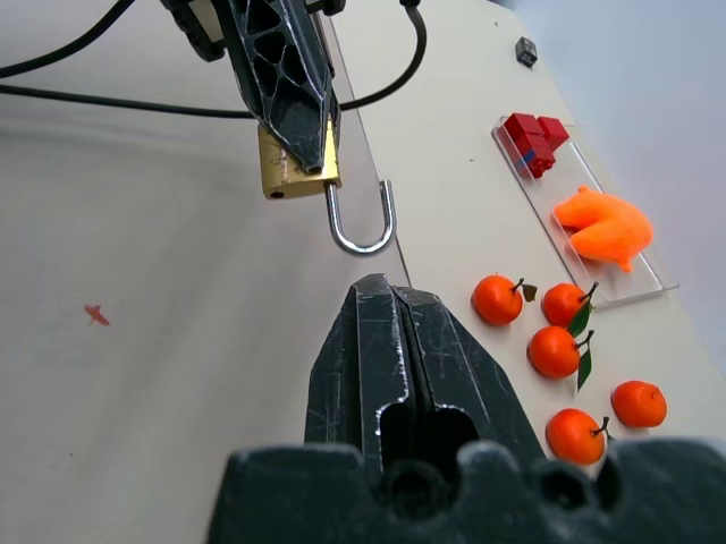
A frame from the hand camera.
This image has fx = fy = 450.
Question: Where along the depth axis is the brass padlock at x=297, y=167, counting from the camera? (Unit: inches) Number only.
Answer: 5.1

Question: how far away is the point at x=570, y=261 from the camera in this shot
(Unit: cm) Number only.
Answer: 46.2

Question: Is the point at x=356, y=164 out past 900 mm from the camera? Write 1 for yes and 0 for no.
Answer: 0

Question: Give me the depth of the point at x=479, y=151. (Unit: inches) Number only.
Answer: 19.4

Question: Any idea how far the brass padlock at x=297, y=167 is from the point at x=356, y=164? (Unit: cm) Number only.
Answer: 27.4

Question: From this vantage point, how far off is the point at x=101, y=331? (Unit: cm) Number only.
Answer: 23.7

